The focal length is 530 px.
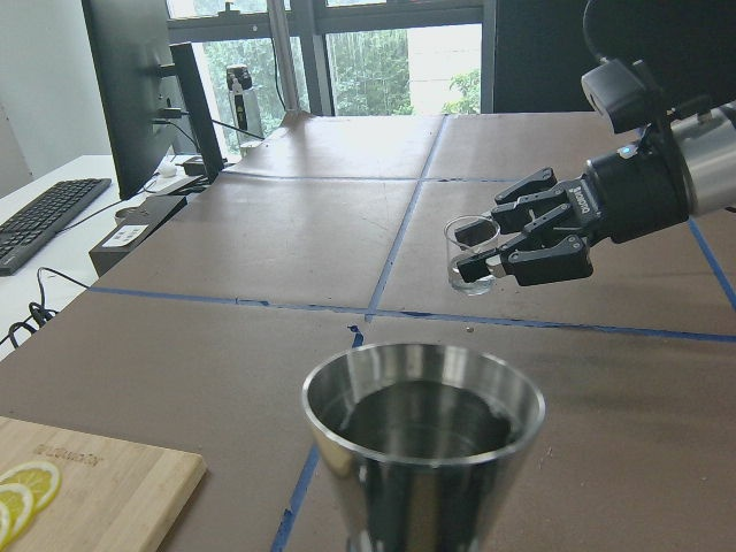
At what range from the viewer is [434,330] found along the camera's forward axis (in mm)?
591

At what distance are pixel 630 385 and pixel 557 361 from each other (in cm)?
6.9

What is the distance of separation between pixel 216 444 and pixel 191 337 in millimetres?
175

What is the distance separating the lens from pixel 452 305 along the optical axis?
630 millimetres

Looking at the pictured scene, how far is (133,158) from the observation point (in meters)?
0.922

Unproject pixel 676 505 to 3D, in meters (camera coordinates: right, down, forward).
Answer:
(0.227, 0.167, 0.392)

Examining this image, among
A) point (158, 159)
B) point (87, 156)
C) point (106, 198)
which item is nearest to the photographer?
point (158, 159)

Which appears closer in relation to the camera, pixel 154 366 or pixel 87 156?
pixel 154 366

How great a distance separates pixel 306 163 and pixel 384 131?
0.234 metres

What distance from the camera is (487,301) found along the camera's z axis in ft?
2.059

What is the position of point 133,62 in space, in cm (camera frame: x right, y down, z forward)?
(-40.4, -37.3, 91.9)

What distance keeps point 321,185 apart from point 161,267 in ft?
1.094

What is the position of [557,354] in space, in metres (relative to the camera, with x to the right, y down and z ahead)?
(0.190, 0.077, 0.540)

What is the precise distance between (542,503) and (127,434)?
0.372 metres

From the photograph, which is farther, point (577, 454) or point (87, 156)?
point (87, 156)

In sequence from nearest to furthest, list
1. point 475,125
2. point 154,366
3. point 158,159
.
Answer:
point 154,366, point 158,159, point 475,125

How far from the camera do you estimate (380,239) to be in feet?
2.560

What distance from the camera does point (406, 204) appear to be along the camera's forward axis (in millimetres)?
876

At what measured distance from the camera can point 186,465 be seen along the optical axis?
44.1cm

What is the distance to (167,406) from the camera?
1.731ft

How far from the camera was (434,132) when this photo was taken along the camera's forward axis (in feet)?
3.855

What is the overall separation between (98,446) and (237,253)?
0.369 m
